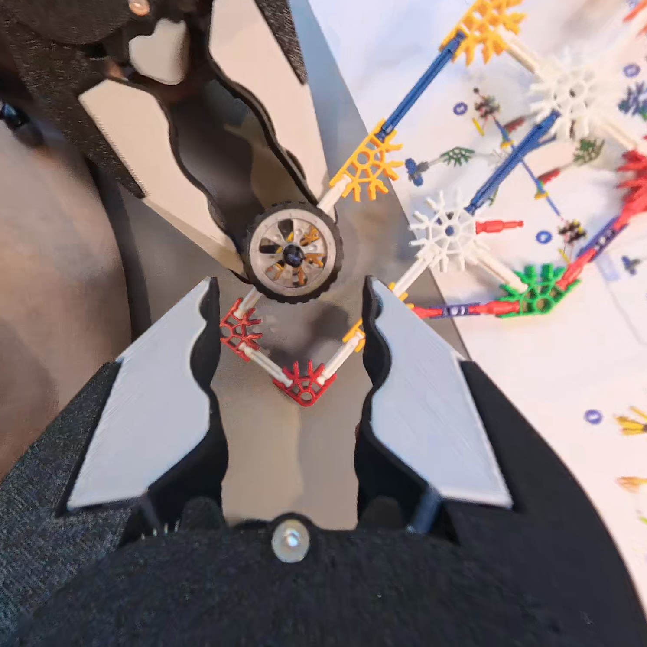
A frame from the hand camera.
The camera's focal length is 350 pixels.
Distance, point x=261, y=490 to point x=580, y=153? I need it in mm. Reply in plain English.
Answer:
A string stretched from point x=261, y=490 to point x=580, y=153 would measure 236 millimetres.
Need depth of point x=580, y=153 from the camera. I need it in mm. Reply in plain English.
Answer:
The camera's distance to point x=580, y=153 comes out to 173 millimetres.
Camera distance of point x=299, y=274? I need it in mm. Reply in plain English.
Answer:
The image puts point x=299, y=274 at a depth of 156 millimetres.
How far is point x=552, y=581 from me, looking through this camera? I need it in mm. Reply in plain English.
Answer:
In camera coordinates, point x=552, y=581 has a depth of 55 millimetres.
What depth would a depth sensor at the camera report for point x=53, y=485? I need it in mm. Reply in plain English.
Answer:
The image puts point x=53, y=485 at a depth of 59 millimetres.
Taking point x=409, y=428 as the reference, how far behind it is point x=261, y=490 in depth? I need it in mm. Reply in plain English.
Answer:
Compared with point x=409, y=428, point x=261, y=490 is farther from the lens by 123 millimetres.
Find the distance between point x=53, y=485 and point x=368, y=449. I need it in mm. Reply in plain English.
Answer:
distance from point x=53, y=485 to point x=368, y=449 is roughly 59 millimetres
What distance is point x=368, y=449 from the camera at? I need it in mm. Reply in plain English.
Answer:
Looking through the camera, point x=368, y=449 is about 73 millimetres away.
